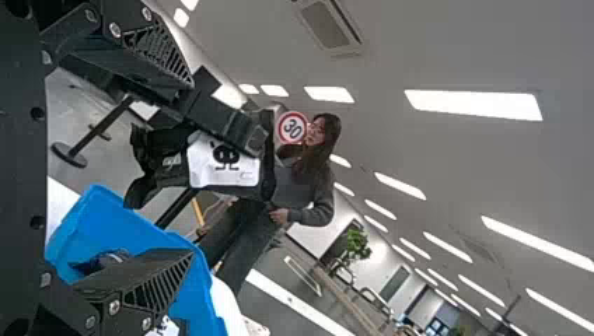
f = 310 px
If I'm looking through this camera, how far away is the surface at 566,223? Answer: roughly 298.1 centimeters
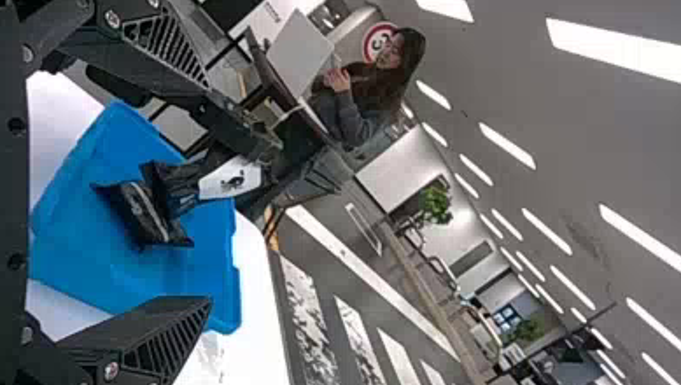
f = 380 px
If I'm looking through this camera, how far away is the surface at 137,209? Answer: roughly 48.8 centimeters
